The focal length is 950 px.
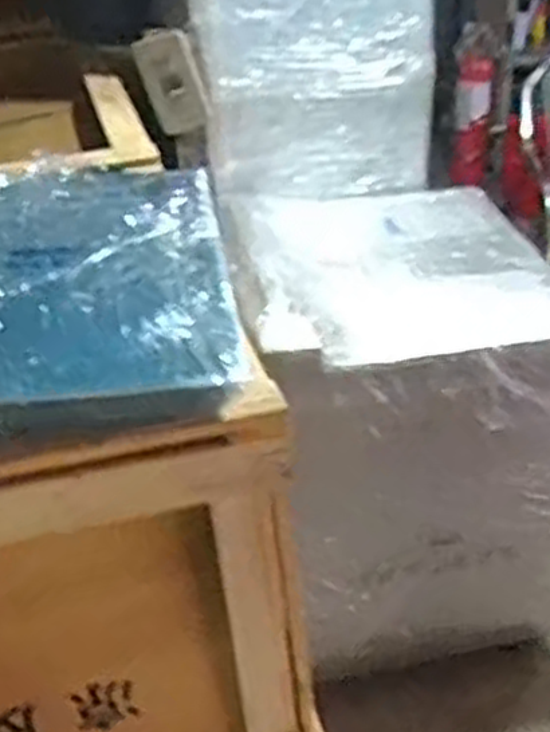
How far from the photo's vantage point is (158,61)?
50.29 inches

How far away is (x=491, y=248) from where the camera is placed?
1775 mm

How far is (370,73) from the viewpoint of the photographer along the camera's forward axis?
6.320 feet

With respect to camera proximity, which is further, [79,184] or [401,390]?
[401,390]

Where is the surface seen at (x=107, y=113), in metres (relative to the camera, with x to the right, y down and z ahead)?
(-0.287, -0.433, 1.774)

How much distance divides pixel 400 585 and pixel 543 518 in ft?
0.972

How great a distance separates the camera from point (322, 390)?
4.878 ft

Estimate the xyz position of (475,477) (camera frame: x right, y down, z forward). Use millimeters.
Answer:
(352, 198, 1633)

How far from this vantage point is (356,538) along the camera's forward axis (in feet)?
5.528

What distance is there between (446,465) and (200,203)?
66.3 centimetres

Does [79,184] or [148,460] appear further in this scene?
[79,184]

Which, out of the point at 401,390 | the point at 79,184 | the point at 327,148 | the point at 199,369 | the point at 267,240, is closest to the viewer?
the point at 199,369

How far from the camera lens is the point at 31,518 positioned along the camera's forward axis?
0.925 meters

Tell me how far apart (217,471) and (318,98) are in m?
1.167

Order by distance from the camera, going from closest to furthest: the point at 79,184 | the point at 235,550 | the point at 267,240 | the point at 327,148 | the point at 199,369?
the point at 199,369 < the point at 235,550 < the point at 79,184 < the point at 267,240 < the point at 327,148

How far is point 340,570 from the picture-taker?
5.637ft

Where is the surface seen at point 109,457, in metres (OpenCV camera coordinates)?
(-0.153, 0.089, 0.899)

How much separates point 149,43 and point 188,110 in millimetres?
96

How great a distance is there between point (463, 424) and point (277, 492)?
0.702 meters

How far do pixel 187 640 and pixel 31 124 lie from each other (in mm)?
1299

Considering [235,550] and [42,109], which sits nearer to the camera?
[235,550]

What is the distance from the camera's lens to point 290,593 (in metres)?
1.069

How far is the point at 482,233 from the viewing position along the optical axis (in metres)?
1.798
